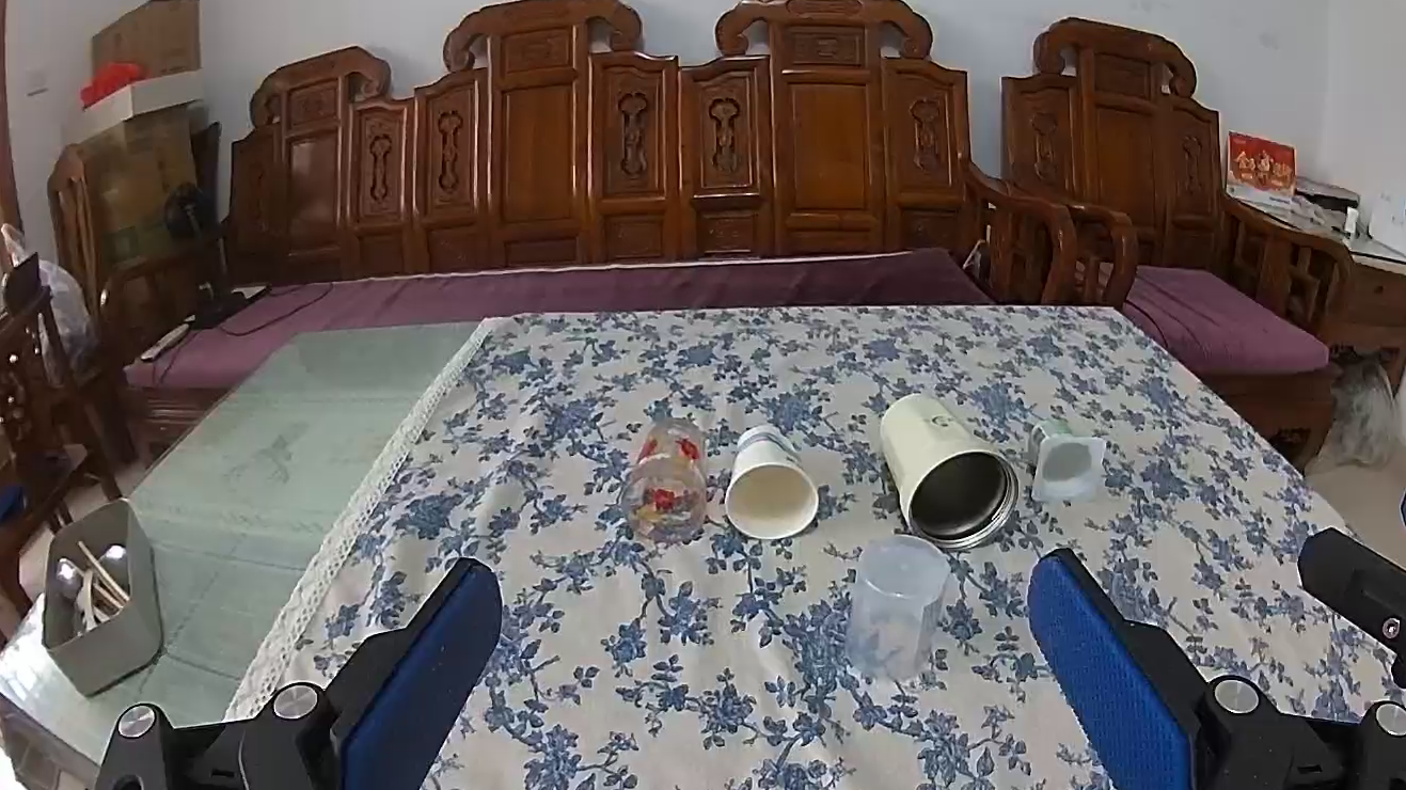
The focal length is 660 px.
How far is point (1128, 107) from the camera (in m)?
1.453
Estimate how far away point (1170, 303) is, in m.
1.219
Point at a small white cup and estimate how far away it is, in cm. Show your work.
Pixel: (770, 495)
Edges: (732, 474), (816, 496)
Apparent size = √((816 − 732)² + (496 − 474)²) = 87 px
Real size ≈ 6.9 cm
Depth = focal length × real size ÷ apparent size = 660 × 6.9 ÷ 87 = 52.3 cm
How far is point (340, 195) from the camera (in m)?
1.476
